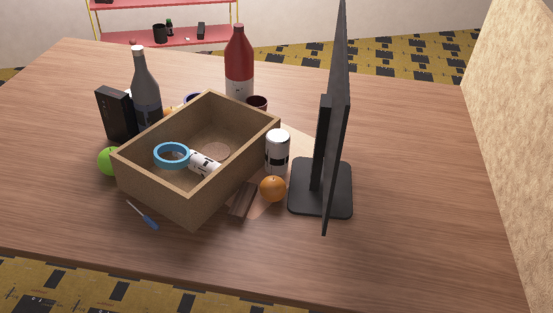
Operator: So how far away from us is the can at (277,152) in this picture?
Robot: 1102mm.
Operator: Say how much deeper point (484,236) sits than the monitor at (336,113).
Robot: 238mm.
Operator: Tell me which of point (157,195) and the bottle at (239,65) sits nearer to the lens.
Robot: Point (157,195).
